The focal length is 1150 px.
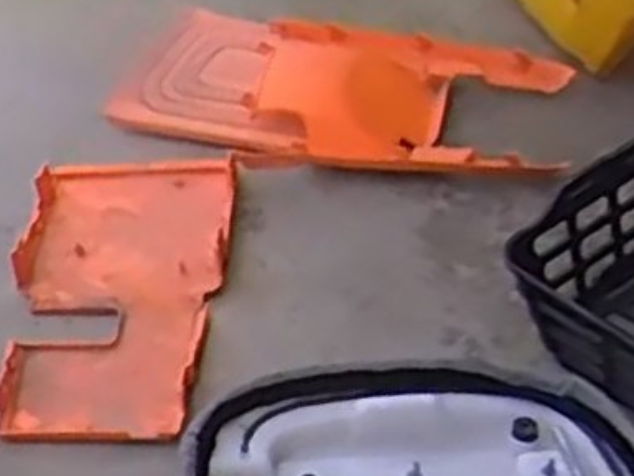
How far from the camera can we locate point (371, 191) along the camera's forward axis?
1.360 meters

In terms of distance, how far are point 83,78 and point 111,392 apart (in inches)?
21.39

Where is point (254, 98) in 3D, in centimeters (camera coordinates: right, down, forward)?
(-7.9, -17.1, 143.2)

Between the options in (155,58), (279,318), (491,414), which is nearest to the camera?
(491,414)

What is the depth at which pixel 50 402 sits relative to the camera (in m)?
1.103

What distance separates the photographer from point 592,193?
3.857 ft

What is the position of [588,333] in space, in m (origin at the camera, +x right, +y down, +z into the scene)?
(0.237, 0.087, 1.085)

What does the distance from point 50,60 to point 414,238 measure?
1.793 ft

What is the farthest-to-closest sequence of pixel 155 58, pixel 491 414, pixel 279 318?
pixel 155 58 > pixel 279 318 > pixel 491 414

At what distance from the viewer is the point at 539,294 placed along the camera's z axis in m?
1.084

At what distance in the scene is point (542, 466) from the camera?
95.5 cm

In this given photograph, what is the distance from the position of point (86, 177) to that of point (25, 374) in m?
0.317

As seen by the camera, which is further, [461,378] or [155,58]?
[155,58]

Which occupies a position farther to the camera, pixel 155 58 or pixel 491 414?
pixel 155 58

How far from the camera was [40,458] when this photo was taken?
3.452 ft

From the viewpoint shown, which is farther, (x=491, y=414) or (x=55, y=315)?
(x=55, y=315)

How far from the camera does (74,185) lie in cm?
135.0

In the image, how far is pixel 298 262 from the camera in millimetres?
1257

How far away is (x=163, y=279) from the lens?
1.229 metres

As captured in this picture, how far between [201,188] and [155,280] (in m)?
0.154

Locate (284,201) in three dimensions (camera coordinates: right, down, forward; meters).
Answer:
(-0.039, -0.041, 1.328)

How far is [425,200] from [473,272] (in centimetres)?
14.0

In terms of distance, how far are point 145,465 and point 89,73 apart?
65.4cm
